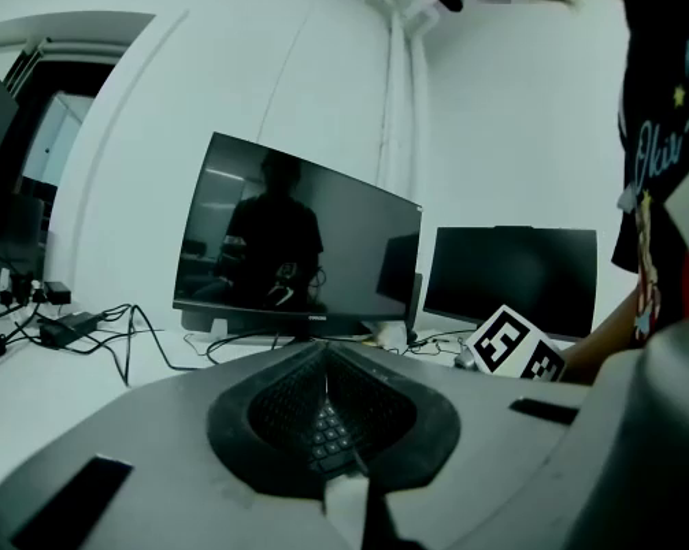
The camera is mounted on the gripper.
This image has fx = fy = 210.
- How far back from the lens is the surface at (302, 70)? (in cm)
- The surface at (302, 70) sits about 57.9 centimetres away.
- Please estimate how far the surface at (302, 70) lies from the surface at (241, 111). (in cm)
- roughly 34.7 centimetres
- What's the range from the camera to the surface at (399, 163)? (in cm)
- 88.8 centimetres.
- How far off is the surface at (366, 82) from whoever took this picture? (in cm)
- Depth: 75.7 centimetres.
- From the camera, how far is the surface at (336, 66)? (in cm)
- 65.7 centimetres from the camera.
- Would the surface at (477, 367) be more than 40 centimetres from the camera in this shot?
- no
